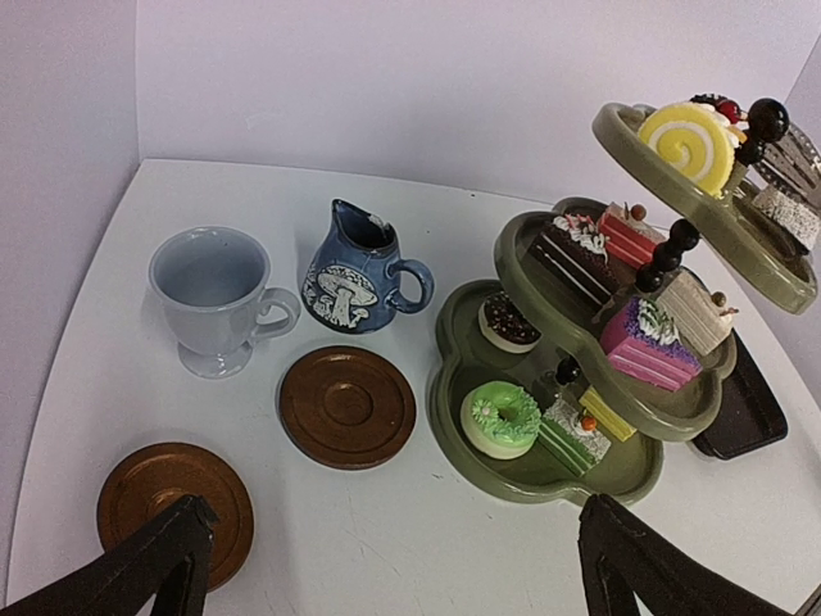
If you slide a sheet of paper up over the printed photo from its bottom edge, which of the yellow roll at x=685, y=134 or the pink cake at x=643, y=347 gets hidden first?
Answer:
The pink cake.
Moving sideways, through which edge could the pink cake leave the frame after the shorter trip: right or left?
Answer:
Right.
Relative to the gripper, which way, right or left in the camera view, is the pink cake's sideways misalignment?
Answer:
Right.
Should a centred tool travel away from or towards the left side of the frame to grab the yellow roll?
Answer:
Away from.
